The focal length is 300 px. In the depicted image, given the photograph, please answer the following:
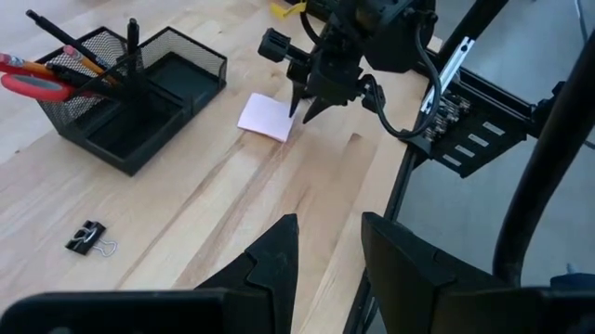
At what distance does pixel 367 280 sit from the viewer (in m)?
0.369

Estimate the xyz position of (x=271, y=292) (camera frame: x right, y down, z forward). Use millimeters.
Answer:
(-5, 24, 59)

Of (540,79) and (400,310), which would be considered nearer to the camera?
(400,310)

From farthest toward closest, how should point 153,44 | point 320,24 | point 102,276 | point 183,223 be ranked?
1. point 320,24
2. point 153,44
3. point 183,223
4. point 102,276

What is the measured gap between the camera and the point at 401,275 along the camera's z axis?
0.074 m

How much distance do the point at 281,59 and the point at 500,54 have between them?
9.521 feet

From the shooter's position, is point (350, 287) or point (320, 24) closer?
point (350, 287)

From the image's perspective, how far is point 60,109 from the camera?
12.46 inches

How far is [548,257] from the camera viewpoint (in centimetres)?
153.9

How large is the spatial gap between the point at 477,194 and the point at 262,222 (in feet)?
5.338

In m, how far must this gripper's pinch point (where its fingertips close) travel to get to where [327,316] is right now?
0.269

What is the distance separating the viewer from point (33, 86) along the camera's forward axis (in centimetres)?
23.9

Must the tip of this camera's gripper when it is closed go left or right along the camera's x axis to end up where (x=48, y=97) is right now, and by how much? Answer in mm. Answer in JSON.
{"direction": "left", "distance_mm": 219}

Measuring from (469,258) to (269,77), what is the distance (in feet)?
4.481

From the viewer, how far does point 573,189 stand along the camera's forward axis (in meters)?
1.869

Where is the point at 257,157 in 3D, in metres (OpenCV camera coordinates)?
(-0.060, -0.018, 0.421)

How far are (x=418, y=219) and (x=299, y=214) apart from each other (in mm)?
1226

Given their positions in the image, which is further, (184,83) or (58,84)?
(184,83)

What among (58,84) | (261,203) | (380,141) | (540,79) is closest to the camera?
(58,84)

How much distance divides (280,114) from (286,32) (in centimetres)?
22.1

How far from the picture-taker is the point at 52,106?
0.315 m

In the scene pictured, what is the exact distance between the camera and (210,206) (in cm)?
36.7

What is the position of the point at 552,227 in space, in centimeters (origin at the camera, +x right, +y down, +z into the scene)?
(140.3, 32.1, 165.3)

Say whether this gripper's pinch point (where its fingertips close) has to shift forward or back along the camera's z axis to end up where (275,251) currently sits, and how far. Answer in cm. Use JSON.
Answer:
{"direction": "back", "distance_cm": 3.5}

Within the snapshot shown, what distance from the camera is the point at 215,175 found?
1.279 feet

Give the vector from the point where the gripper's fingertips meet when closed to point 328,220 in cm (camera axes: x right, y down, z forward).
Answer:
(2.8, 4.7, 28.9)

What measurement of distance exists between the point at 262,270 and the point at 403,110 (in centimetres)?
54.6
